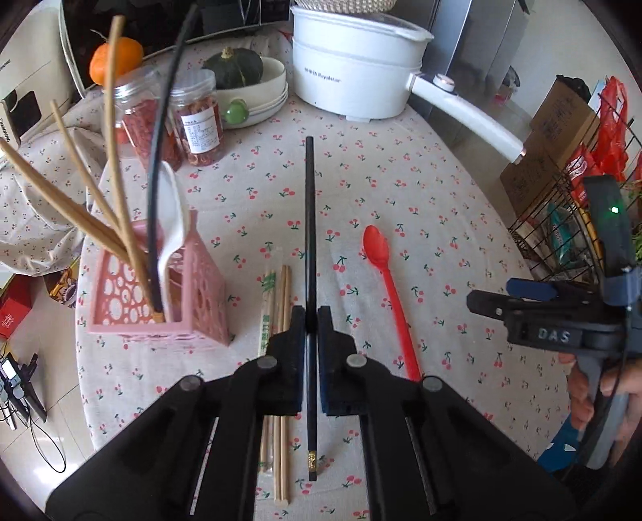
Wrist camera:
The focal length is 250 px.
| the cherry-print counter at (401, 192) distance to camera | 30.0 cm |
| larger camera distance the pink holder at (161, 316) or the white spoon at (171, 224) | The pink holder |
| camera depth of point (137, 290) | 16.2 cm |
